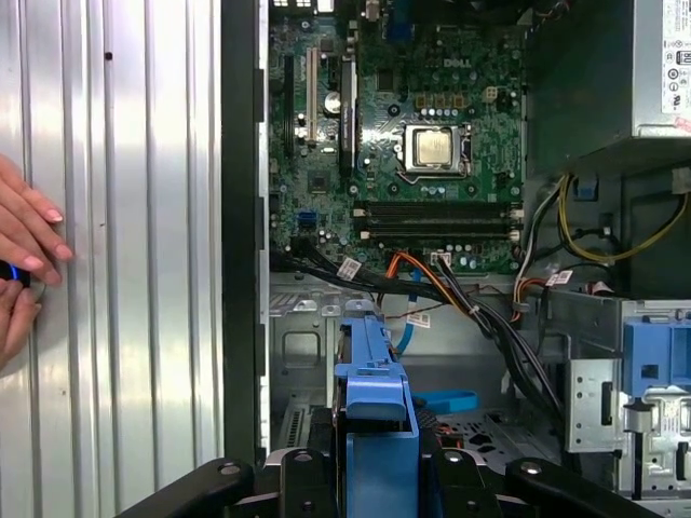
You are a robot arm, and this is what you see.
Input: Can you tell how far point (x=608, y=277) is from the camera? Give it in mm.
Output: Roughly 415 mm.
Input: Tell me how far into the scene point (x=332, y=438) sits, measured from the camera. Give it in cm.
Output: Around 13.2 cm.
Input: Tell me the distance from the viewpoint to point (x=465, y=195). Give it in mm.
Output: It's 414 mm away.
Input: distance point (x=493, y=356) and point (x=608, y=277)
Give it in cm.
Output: Close to 13.5 cm.
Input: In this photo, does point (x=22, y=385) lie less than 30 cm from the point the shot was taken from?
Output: no
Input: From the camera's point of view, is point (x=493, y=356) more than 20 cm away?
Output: yes
